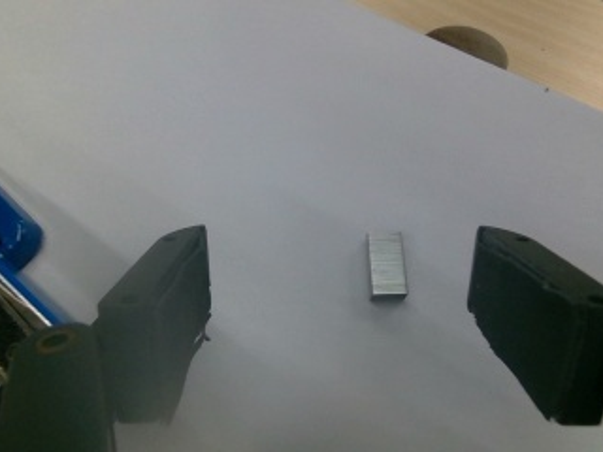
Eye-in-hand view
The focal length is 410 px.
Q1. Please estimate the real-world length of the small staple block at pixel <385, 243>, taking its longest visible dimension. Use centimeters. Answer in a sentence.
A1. Lengthwise, the small staple block at pixel <385, 243> comes in at around 2.4 centimeters.

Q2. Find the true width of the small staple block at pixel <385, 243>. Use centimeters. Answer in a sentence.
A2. The true width of the small staple block at pixel <385, 243> is 1.2 centimeters.

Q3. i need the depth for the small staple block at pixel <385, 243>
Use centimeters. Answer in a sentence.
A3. From the viewpoint of this photo, the small staple block at pixel <385, 243> is 15.2 centimeters away.

